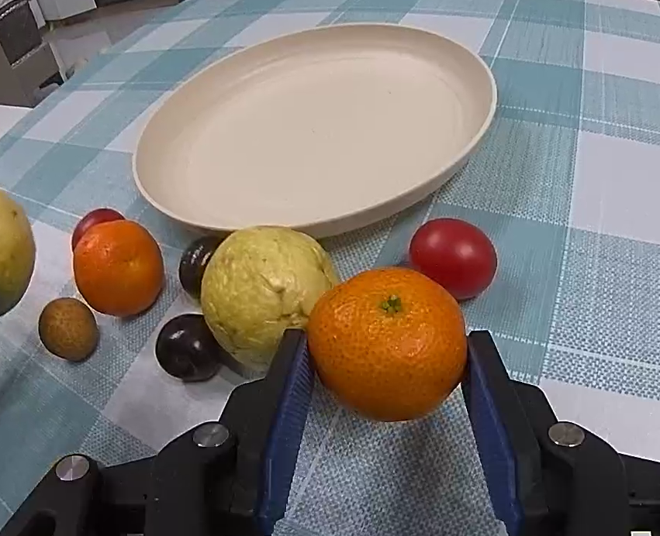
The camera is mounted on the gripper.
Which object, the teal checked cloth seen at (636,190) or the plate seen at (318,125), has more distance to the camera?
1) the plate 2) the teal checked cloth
1
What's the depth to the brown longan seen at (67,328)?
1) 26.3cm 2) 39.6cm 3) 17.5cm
3
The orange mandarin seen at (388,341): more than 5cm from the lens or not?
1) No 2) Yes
2
